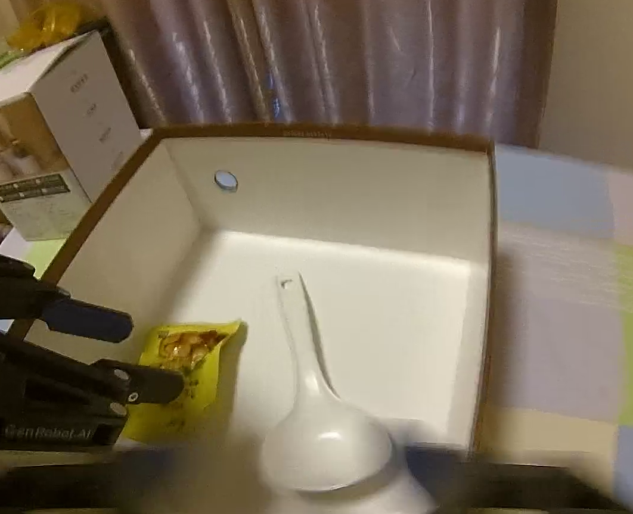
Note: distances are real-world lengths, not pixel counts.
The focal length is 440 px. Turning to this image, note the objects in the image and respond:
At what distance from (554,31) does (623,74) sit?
0.568m

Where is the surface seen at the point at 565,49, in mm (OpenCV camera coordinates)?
(587, -508, 848)

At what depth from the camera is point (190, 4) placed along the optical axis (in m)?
1.173

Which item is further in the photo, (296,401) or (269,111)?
(269,111)

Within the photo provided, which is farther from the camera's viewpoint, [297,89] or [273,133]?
[297,89]

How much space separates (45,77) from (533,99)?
4.131ft

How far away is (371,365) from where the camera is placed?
285 millimetres

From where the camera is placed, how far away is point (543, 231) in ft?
1.134

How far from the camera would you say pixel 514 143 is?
51.34 inches

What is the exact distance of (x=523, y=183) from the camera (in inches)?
15.32

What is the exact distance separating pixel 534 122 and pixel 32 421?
4.678 ft

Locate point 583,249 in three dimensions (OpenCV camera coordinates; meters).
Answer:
(0.225, -0.013, 0.328)

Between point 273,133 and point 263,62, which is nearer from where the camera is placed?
point 273,133

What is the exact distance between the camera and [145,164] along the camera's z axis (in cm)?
31.9

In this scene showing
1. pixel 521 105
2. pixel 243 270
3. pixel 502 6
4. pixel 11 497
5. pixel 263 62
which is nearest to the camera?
pixel 11 497

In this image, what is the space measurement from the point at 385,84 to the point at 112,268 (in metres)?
1.234

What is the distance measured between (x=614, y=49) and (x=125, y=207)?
2.390ft

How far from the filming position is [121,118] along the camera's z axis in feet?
1.465

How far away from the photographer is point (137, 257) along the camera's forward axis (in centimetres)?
32.3

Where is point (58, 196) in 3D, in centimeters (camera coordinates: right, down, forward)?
(-25.0, -6.7, 38.3)

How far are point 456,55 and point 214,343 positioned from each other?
1186 millimetres

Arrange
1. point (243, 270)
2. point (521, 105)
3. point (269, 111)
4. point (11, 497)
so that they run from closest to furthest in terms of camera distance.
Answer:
point (11, 497) < point (243, 270) < point (521, 105) < point (269, 111)

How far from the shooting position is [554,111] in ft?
3.328
